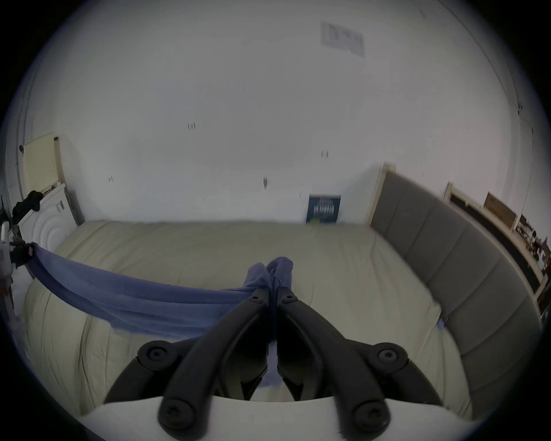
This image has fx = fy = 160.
Q1. How far are point column 312, row 84 and point column 156, row 174 from each other (centimetres)? Reply in plain English.
A1. About 86.8 cm apart.

Q2. depth of point column 380, row 213
(in centimetres) Reply in plain English.
A2. Estimated at 71.3 cm.

Q3. Nearer to camera: point column 156, row 174, or point column 243, row 325? Reply in plain English.
A3. It looks like point column 243, row 325 is nearer.

